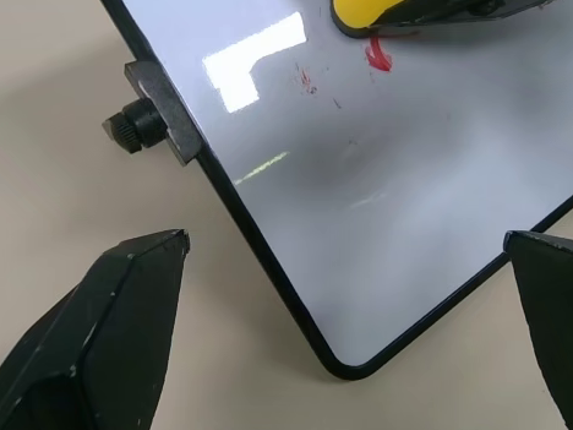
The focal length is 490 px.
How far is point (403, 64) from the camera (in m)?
0.159
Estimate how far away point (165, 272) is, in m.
0.090
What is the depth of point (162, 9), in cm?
13.4
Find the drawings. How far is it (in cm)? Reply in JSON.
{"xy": [378, 55], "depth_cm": 15.6}
